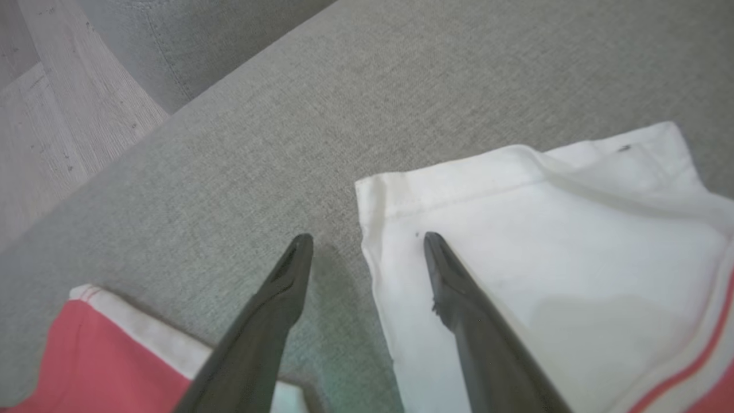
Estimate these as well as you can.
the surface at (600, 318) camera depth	3 in
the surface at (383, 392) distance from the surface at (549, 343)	2 in
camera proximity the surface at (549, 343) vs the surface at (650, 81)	the surface at (549, 343)
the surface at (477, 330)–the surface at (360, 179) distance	3 in
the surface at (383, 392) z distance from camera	4 in
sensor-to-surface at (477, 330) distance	3 in
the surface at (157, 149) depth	6 in
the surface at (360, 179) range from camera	5 in
